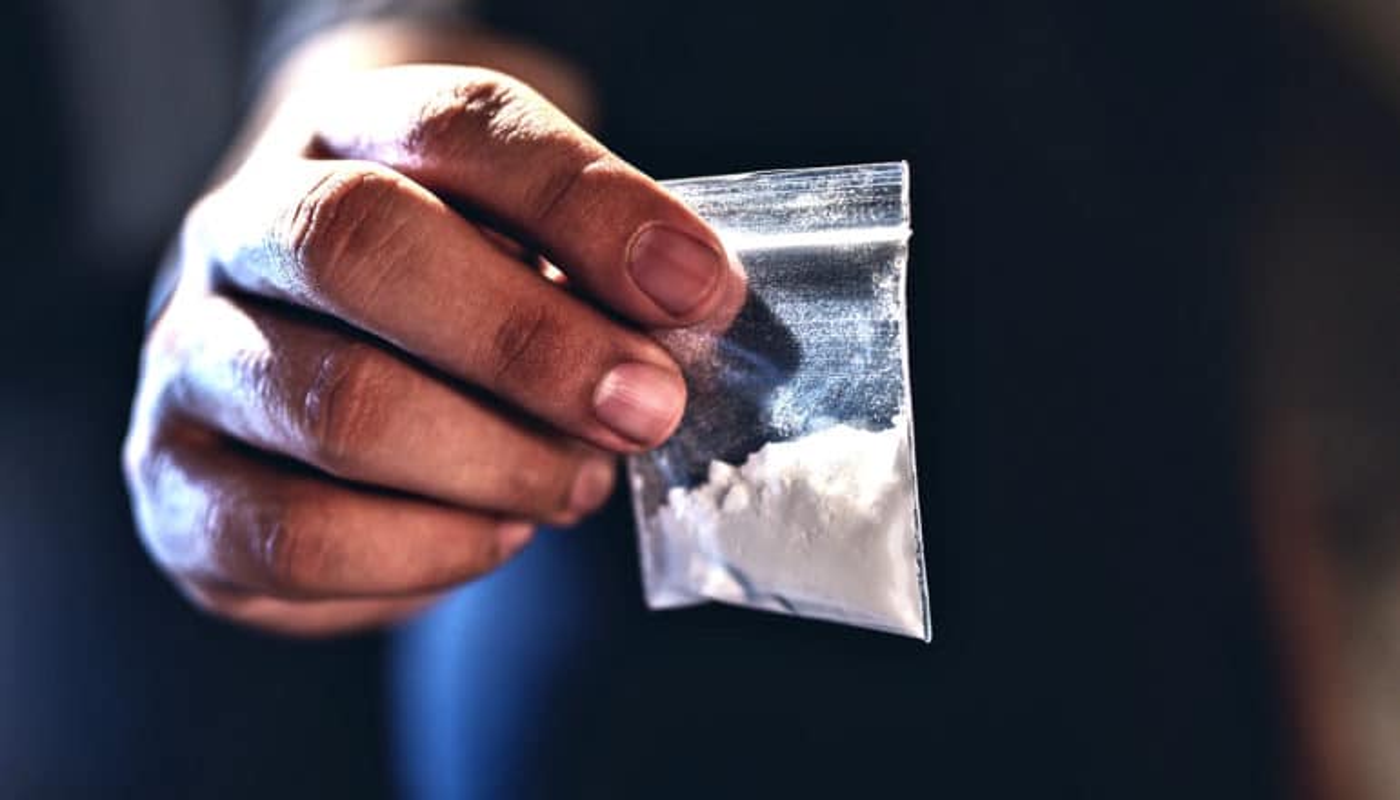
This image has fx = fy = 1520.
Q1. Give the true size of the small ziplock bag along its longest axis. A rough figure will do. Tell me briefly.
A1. Roughly 60 mm.

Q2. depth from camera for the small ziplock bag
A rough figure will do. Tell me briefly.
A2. It's roughly 209 mm from the lens.

